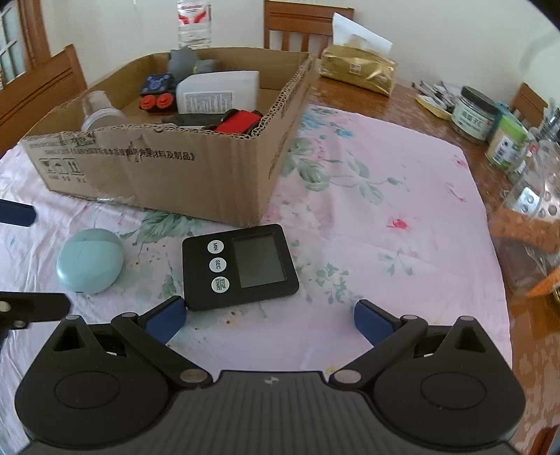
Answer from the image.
Q1. How far does the surface at x=437, y=245 lie from the point of view of this shot in cm? A rough figure will do. Number only.
A1. 18

Q2. Tell me how far it is between the surface at x=88, y=165 and the black timer located at x=242, y=266. I need it in cm. A rough figure will do. Number only.
A2. 14

Q3. Depth of the desk located at x=403, y=196 from the viewer in cm? A rough figure will do. Number only.
A3. 21

Q4. what's the real distance the surface at x=354, y=74 to the desk located at x=403, y=196
I need it in cm. A rough figure will do. Number only.
A4. 29

Q5. Does the camera see the surface at x=215, y=295 from a shorter distance than the surface at x=250, y=76? Answer yes or no.
A5. Yes.

Q6. How far does the black timer located at x=242, y=266 lie from the point of view of this shot in cm? A rough figure will do. Number only.
A6. 16

Q7. whether the surface at x=243, y=268 is farther from the viewer than the surface at x=354, y=74
Answer yes or no.
A7. No.

